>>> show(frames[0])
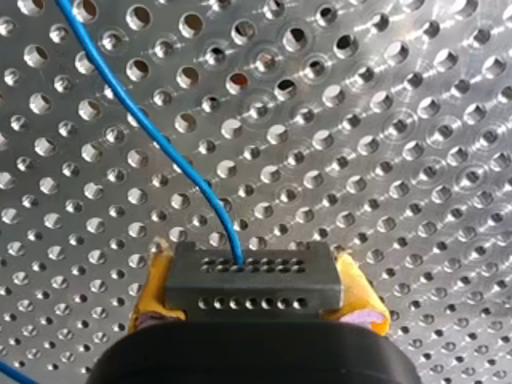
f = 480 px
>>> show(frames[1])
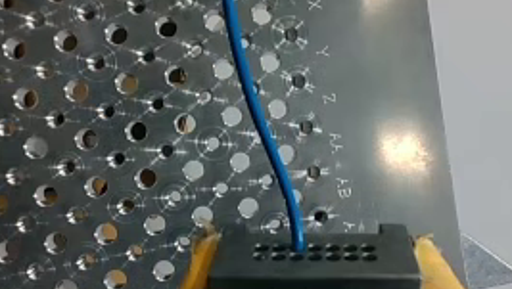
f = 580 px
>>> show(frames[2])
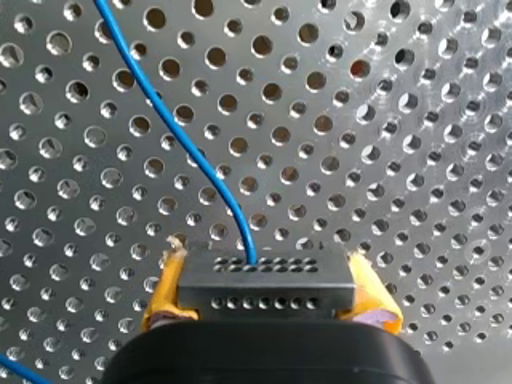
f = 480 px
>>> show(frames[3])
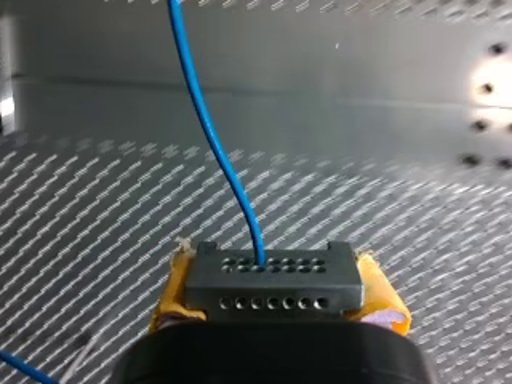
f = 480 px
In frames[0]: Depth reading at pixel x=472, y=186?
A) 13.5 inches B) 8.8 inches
B
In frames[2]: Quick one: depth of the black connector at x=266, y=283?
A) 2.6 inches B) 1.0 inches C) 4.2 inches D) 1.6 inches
C
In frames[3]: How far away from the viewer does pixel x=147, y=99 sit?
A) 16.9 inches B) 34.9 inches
A
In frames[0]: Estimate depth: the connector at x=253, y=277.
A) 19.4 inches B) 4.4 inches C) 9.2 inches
B
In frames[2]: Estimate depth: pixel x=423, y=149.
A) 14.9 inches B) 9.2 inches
B
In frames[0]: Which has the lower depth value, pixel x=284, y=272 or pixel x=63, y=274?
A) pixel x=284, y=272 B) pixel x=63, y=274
A
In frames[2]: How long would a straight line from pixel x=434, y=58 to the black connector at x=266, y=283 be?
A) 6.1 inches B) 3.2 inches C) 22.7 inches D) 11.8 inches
A
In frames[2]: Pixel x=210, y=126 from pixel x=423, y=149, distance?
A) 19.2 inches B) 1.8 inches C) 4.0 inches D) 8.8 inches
C
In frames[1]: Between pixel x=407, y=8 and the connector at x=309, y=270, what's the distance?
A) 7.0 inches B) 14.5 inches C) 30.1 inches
A
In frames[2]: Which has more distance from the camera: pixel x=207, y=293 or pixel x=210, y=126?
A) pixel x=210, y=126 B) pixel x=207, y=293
A
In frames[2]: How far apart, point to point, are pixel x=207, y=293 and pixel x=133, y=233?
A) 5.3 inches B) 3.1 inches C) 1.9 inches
A
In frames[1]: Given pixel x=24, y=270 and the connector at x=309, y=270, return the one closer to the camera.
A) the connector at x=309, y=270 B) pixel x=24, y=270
A
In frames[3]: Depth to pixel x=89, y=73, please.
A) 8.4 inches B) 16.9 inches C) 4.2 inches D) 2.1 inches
B
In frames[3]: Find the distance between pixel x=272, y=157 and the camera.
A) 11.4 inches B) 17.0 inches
B
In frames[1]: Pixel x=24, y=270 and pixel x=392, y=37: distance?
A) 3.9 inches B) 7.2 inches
B
